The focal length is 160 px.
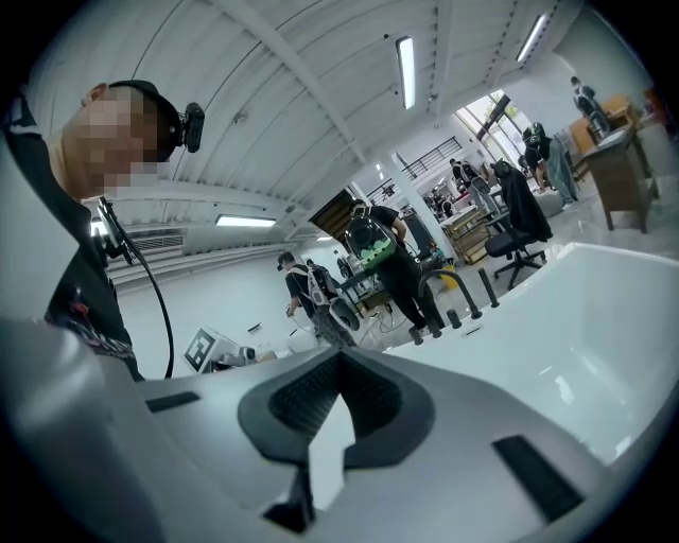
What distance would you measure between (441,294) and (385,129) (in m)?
3.030

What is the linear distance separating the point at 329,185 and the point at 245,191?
1.733 m

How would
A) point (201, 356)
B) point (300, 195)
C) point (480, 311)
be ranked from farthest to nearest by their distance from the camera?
point (300, 195)
point (480, 311)
point (201, 356)

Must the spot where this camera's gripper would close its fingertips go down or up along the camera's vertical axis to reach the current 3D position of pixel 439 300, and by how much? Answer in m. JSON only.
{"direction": "down", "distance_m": 0.383}

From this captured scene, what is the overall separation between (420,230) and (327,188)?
85.63 inches

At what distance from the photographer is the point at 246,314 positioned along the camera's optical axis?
2861 millimetres

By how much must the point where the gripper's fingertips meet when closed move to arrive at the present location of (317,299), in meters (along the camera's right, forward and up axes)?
(-0.210, 1.638, -0.290)

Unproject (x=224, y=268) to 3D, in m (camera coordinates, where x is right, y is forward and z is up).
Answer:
(-2.318, 2.893, -0.003)

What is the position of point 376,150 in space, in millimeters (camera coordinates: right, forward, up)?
(773, 2715, 2367)

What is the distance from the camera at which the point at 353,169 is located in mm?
2927

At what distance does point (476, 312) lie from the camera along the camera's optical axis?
1.809ft

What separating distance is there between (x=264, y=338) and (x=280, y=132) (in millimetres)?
3443

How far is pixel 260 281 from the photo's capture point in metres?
3.520

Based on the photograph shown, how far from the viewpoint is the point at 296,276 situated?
182.1 centimetres

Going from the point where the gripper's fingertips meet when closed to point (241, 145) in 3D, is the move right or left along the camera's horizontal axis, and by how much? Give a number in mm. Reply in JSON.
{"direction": "left", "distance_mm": 1072}

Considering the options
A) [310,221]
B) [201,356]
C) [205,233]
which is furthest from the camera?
[310,221]

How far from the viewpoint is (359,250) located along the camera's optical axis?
1242mm

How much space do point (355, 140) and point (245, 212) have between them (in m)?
2.183

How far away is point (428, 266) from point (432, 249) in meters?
0.454

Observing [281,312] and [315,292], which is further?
[281,312]

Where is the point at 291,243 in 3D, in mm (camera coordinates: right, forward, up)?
(-1287, 4345, 709)

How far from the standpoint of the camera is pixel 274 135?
150.7 cm

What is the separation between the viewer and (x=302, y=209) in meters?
3.343

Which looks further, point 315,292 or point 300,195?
point 300,195

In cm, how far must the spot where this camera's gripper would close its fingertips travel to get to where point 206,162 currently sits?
220.3

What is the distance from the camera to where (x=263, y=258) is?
3.920m

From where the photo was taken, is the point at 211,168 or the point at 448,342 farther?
the point at 211,168
